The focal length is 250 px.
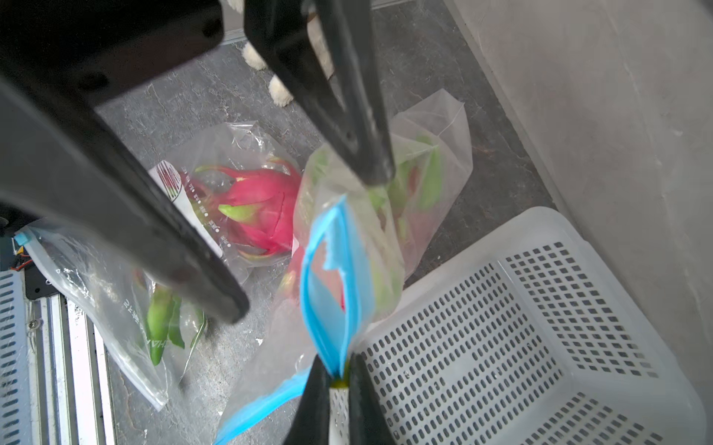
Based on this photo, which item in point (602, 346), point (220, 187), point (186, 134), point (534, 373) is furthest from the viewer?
point (186, 134)

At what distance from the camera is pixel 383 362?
336 millimetres

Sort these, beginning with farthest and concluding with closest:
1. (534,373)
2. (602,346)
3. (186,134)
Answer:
(186,134) > (534,373) > (602,346)

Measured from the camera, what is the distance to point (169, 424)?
31.1 centimetres

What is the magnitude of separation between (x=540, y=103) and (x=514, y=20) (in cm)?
14.0

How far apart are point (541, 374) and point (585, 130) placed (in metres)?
0.340

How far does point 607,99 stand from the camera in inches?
13.57

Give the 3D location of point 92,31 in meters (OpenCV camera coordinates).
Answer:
(-0.067, -0.048, 0.067)

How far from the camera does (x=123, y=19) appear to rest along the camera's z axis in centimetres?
7.1

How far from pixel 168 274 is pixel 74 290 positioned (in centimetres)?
36.5

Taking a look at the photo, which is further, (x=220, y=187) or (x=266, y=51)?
(x=220, y=187)

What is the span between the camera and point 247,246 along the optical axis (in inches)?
11.37

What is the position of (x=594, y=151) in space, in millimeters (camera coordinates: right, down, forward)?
(379, -100, 376)

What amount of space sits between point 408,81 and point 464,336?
41.0 cm

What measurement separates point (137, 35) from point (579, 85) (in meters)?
0.524

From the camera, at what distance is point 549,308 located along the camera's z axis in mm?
337

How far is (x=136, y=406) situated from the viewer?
12.33 inches

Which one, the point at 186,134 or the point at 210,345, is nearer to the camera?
the point at 210,345

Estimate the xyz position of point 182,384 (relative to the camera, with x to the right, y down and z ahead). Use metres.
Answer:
(-0.207, 0.194, 0.321)

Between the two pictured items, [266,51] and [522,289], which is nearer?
[266,51]

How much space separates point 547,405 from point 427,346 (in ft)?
0.554

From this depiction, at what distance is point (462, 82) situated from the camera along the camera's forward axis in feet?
1.522

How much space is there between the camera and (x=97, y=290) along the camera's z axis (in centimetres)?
29.4
